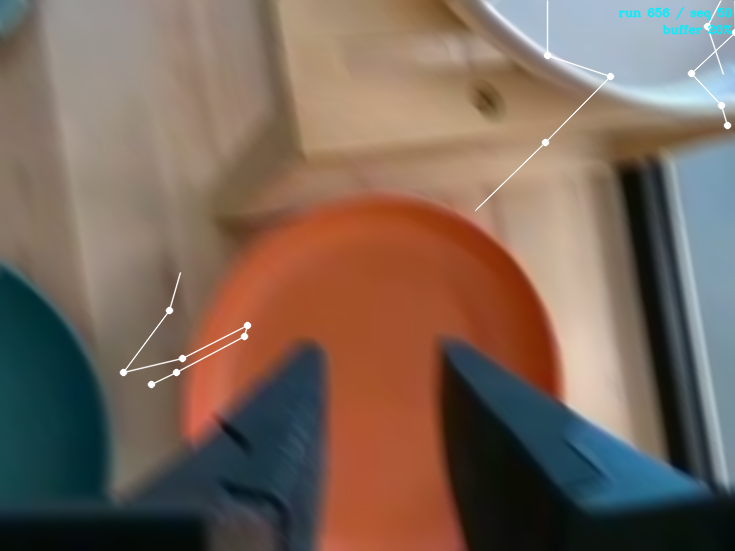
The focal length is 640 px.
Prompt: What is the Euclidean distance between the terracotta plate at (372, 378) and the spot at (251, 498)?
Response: 280mm

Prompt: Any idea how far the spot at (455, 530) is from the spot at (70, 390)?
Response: I'd say 203mm.

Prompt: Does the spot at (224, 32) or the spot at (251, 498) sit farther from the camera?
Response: The spot at (224, 32) is further.

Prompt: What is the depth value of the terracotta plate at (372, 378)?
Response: That's 335mm.

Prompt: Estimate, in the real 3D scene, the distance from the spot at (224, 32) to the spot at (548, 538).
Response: Best guess: 312mm.

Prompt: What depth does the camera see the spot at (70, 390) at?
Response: Its depth is about 271mm.

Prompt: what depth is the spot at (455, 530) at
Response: Around 337mm.

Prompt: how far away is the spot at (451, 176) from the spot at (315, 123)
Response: I get 212mm.

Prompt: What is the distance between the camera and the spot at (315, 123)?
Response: Estimated at 162mm.

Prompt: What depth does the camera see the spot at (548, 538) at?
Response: Roughly 68mm.

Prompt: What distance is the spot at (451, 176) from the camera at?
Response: The camera is 364mm from the spot at (451, 176).

